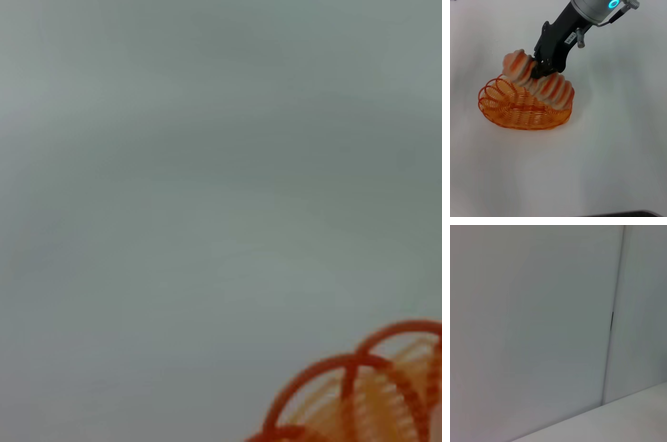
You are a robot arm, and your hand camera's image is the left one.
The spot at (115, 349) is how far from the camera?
0.364 meters.
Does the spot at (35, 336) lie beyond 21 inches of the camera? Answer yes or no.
No.
